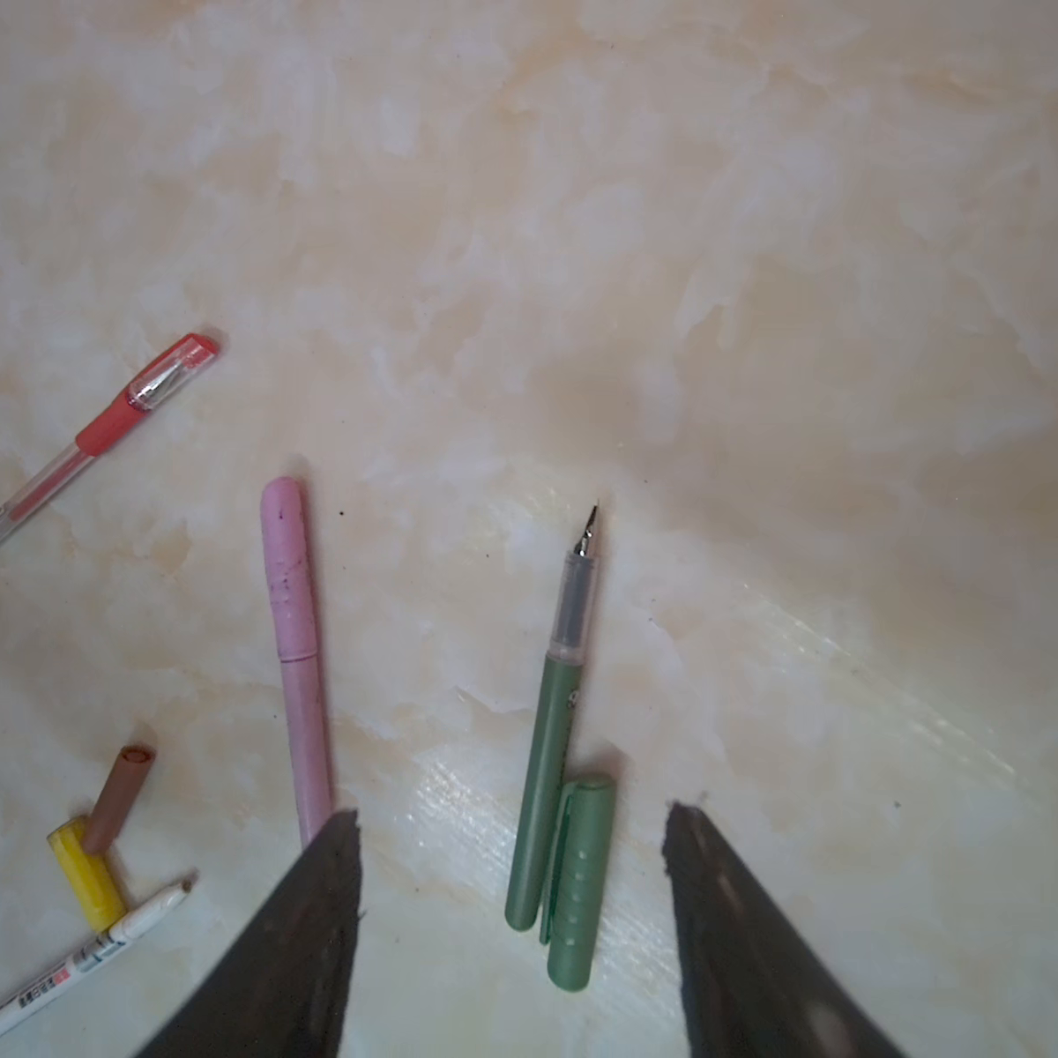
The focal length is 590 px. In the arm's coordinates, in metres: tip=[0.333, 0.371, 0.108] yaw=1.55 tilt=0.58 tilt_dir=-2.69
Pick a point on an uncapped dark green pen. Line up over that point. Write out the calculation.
Uncapped dark green pen: pixel (545, 761)
Spot straight below the gripper: (591, 690)
Offset right in the picture ≈ -0.013 m
Offset up in the picture ≈ -0.018 m
Picture right, in the arm's axes = (cos(yaw), sin(yaw)) = (cos(1.55), sin(1.55)) = (0.021, 1.000)
Picture up, in the arm's axes = (-sin(yaw), cos(yaw)) = (-1.000, 0.021)
Move = offset right · picture right + offset up · picture up = -0.013 · (0.021, 1.000) + (-0.018) · (-1.000, 0.021) = (0.018, -0.013) m
New position = tip + move = (0.333, 0.371) + (0.018, -0.013) = (0.351, 0.358) m
Distance to move = √(0.018² + (-0.013)²) = 0.022 m
Lined up to begin with (within 0.02 m)? 0.022 ≥ 0.02, so no
